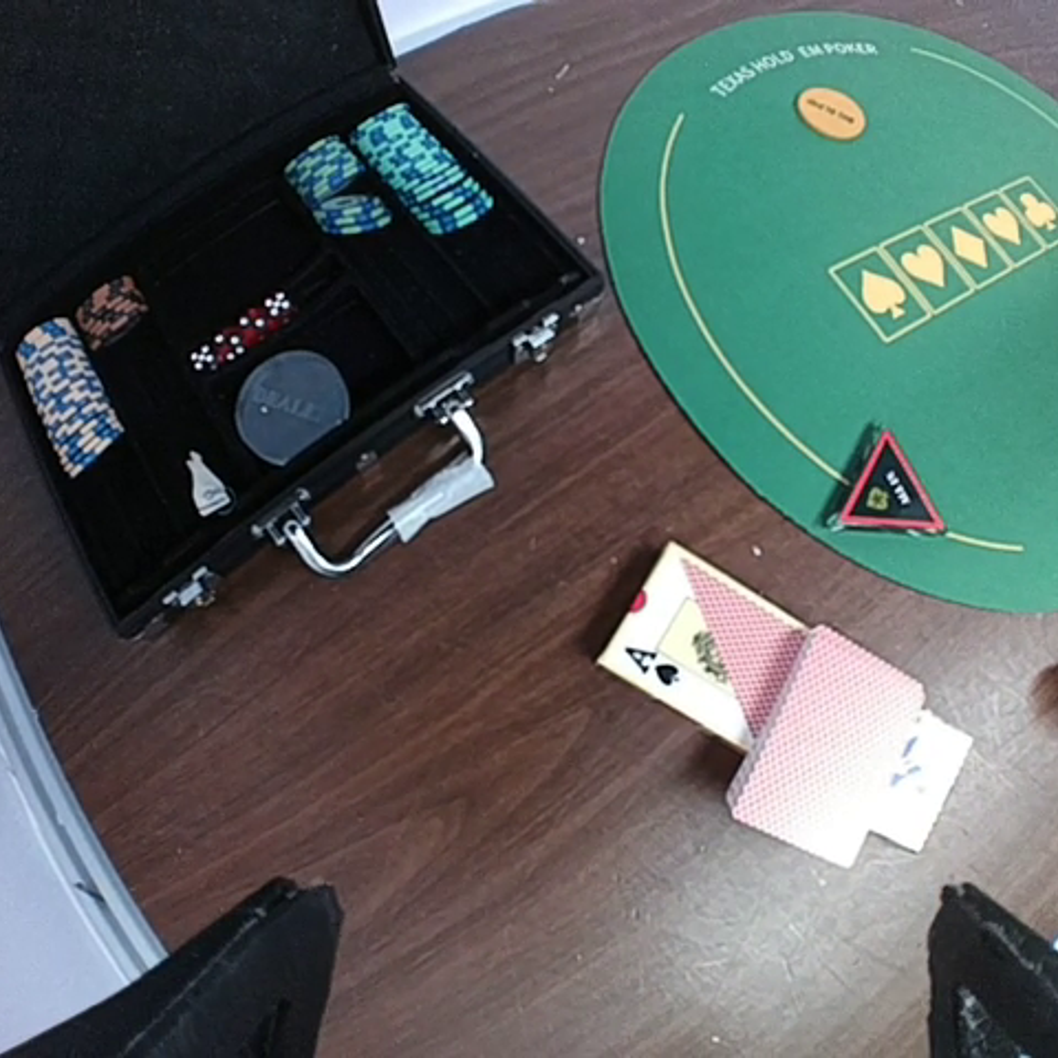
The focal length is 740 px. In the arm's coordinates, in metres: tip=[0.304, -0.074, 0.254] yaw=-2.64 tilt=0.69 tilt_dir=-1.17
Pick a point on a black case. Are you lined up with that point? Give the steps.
Black case: at (82, 144)
Going straight down, the gripper lands at: (579, 800)
Error right in the image: about -0.277 m
Error up in the image: about 0.310 m
Image right, in the arm's axes = (cos(yaw), sin(yaw)) = (cos(-2.64), sin(-2.64)) = (-0.877, -0.481)
Image up, in the arm's axes = (-sin(yaw), cos(yaw)) = (0.481, -0.877)
Move = error right * image right + error up * image up = -0.277 * (-0.877, -0.481) + 0.310 * (0.481, -0.877) = (0.392, -0.139) m
New position = tip + move = (0.304, -0.074) + (0.392, -0.139) = (0.696, -0.213) m
Distance to move = sqrt(0.392^2 + (-0.139)^2) = 0.416 m
Lined up (within 0.02 m)? 0.416 >= 0.02, so no
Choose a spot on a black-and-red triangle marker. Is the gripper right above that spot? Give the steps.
Black-and-red triangle marker: at (891, 501)
Going straight down, the gripper lands at: (579, 800)
Error right in the image: about 0.159 m
Error up in the image: about 0.147 m
Image right, in the arm's axes = (cos(yaw), sin(yaw)) = (cos(-2.64), sin(-2.64)) = (-0.877, -0.481)
Image up, in the arm's axes = (-sin(yaw), cos(yaw)) = (0.481, -0.877)
Move = error right * image right + error up * image up = 0.159 * (-0.877, -0.481) + 0.147 * (0.481, -0.877) = (-0.069, -0.205) m
New position = tip + move = (0.304, -0.074) + (-0.069, -0.205) = (0.235, -0.279) m
Distance to move = sqrt((-0.069)^2 + (-0.205)^2) = 0.216 m
Lined up (within 0.02 m)? 0.216 >= 0.02, so no
